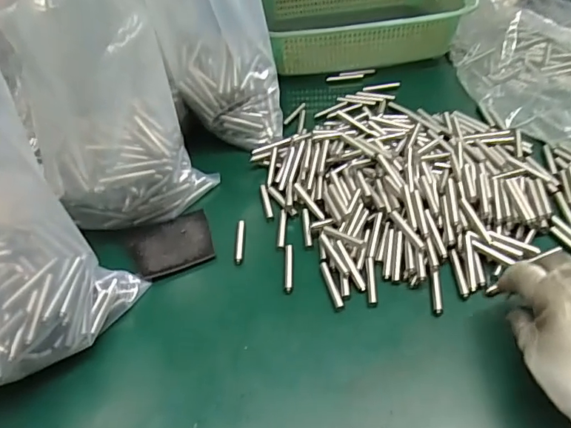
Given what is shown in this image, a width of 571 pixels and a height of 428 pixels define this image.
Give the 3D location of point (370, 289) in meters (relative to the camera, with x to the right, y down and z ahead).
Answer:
(0.070, 0.063, 0.403)

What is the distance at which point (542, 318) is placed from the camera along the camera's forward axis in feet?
0.968

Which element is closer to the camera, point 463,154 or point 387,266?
point 387,266

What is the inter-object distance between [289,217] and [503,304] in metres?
0.203

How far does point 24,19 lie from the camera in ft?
1.326

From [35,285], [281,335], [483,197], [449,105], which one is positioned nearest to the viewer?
[35,285]

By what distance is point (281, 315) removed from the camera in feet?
1.313

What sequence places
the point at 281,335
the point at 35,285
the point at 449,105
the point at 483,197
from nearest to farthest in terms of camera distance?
the point at 35,285, the point at 281,335, the point at 483,197, the point at 449,105

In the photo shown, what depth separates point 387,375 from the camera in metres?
0.350

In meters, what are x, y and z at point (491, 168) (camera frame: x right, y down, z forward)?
(0.209, -0.046, 0.496)

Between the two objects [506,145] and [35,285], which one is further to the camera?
[506,145]

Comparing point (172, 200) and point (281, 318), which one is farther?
point (172, 200)

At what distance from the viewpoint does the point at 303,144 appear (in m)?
0.526

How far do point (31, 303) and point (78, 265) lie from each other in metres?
0.040

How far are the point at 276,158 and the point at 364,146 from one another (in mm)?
95

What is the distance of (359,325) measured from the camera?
384 millimetres

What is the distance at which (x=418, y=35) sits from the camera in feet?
2.066

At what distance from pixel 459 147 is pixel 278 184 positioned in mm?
192

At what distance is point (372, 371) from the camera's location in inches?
13.91

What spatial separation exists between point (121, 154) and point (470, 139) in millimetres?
362

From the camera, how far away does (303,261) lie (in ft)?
1.429

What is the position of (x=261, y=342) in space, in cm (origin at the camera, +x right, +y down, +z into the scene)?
(-1.8, 10.0, 38.2)

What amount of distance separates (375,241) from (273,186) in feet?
0.416
